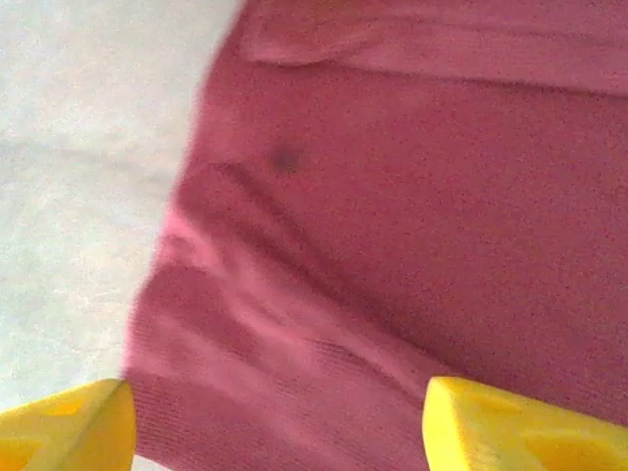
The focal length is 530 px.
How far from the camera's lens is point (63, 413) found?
3.00 inches

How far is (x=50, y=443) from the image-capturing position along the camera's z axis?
2.65 inches

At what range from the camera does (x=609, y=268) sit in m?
0.150

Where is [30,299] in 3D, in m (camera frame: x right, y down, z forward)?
(-0.116, 0.026, 0.208)

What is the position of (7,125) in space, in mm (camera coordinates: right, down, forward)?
(-134, -48, 217)

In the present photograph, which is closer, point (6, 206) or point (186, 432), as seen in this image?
point (186, 432)

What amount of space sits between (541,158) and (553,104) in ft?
0.053

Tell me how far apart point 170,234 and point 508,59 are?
12.6 centimetres

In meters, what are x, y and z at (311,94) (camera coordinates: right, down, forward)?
(-0.001, -0.048, 0.177)

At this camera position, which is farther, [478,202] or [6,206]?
[6,206]

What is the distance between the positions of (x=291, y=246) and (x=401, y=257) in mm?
36

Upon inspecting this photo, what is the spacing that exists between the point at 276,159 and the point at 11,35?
143 millimetres

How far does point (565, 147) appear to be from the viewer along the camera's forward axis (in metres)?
0.155

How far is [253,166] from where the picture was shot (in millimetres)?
182

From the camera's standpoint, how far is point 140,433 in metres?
0.185

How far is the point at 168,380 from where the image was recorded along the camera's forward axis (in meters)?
0.187

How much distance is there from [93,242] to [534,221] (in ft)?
0.510

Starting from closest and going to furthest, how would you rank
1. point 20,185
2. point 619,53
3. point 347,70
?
point 619,53, point 347,70, point 20,185

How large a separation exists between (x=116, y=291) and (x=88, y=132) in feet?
0.214

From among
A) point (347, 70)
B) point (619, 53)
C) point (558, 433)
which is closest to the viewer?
point (558, 433)

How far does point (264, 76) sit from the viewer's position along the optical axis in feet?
0.600

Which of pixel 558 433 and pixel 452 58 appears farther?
pixel 452 58

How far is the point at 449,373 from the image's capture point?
0.521 feet
